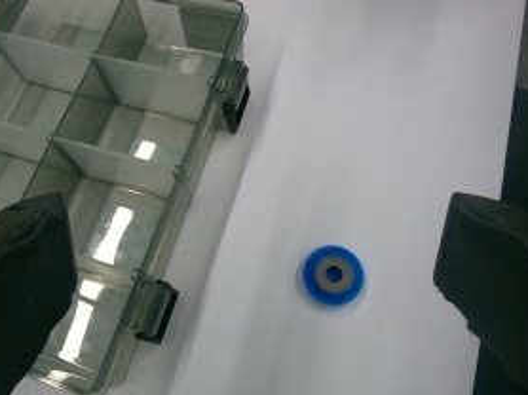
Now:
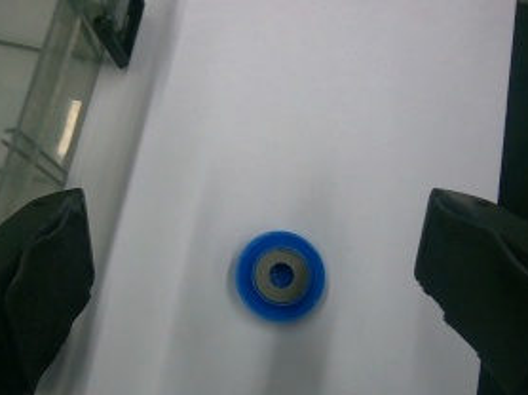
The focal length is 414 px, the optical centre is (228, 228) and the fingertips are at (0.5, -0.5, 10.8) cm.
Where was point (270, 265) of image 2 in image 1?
[326, 267]
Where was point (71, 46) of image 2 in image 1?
[209, 119]
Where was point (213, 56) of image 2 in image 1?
[293, 128]
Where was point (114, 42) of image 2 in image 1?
[232, 117]
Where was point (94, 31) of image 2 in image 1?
[221, 110]
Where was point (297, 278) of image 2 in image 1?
[344, 276]
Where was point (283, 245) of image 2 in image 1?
[336, 254]
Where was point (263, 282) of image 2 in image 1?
[321, 278]
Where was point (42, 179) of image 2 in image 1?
[183, 203]
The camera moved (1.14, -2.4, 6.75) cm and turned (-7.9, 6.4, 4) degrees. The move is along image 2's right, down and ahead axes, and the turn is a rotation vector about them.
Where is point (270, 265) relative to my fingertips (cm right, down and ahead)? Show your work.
Match in image 1: (326, 267)
Lens distortion: small
With the camera's turn undone = (326, 267) rotated by (7.9, -6.4, -4) degrees = (278, 204)
Disparity in y = 204 - 265 = -61 px
Pixels from centre = 204 - 228 = -24 px
Depth = (focal length * move down - pixels from centre * move ahead) / disparity = (414 * (-2.4) - (-24) * 6.75) / (-61) = (-993.6 - (-162)) / (-61) = -831.6 / (-61) = 13.6 cm
Right of the camera = (x - centre x) * depth / focal length = (270 - 228) * 13.6 / 414 = 1.4 cm
Down from the camera = (y - centre y) * depth / focal length = (265 - 228) * 13.6 / 414 = 1.2 cm
Offset = (right, down, depth) - fingertips = (1.4, 1.2, 13.6) - (0.5, -0.5, 10.8) = (0.9, 1.7, 2.8) cm
Would the fingertips close on that exact spot? no
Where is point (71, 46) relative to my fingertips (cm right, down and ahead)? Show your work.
Match in image 1: (209, 119)
Lens distortion: small
With the camera's turn undone = (209, 119) rotated by (7.9, -6.4, -4) degrees = (150, 57)
Disparity in x = 150 - 71 = 79 px
Pixels from centre = 150 - 228 = -78 px
Depth = (focal length * move right - pixels from centre * move ahead) / disparity = (414 * 1.14 - (-78) * 6.75) / 79 = (471.96 - (-526.5)) / 79 = 998.46 / 79 = 12.6 cm
Right of the camera = (x - centre x) * depth / focal length = (71 - 228) * 12.6 / 414 = -4.8 cm
Down from the camera = (y - centre y) * depth / focal length = (46 - 228) * 12.6 / 414 = -5.5 cm
Offset = (right, down, depth) - fingertips = (-4.8, -5.5, 12.6) - (0.5, -0.5, 10.8) = (-5.3, -5.0, 1.8) cm
Would the fingertips close on that exact spot? no
